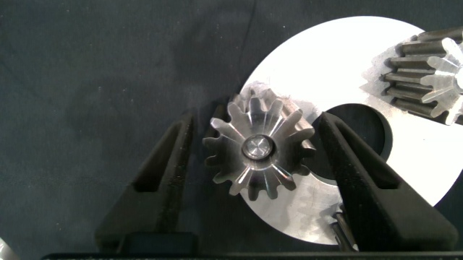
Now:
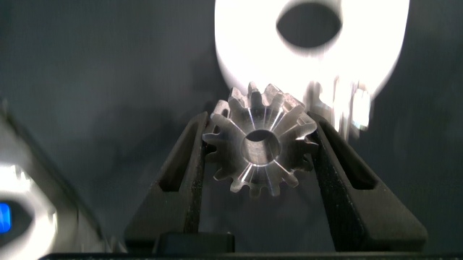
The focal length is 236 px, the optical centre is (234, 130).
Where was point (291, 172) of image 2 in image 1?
on the gripper
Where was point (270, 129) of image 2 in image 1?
moved
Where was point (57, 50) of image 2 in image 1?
[30, 137]
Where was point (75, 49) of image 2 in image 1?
[53, 137]
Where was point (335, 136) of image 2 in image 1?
on the gripper
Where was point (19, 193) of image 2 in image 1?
out of view
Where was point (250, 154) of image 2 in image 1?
moved
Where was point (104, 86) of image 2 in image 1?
[91, 181]
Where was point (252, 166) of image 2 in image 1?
moved
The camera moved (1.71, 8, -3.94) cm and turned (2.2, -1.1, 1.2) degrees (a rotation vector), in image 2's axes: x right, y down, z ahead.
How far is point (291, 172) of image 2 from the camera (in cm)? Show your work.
Match in image 1: it moves with the camera, so can't triangulate
Depth ≈ 10.2 cm
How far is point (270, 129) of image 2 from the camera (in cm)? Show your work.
Match in image 1: it moved, so can't triangulate
Depth ≈ 9.6 cm
